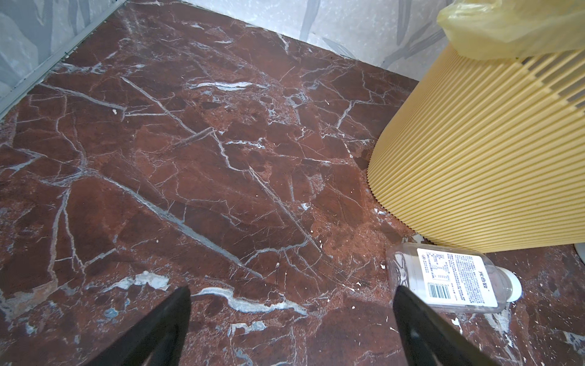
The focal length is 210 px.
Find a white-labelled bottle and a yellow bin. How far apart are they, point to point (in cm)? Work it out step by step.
White-labelled bottle: at (454, 277), depth ≈ 23.7 cm
Yellow bin: at (476, 169), depth ≈ 18.9 cm
Offset across the image ≈ 11.5 cm
Depth offset = 23.7 - 18.9 = 4.8 cm
Distance = √(offset across the image² + depth offset²) = √(11.5² + 4.8²) = 12.5 cm
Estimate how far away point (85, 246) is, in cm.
20.3
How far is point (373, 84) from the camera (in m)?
0.438
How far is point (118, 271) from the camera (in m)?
0.201
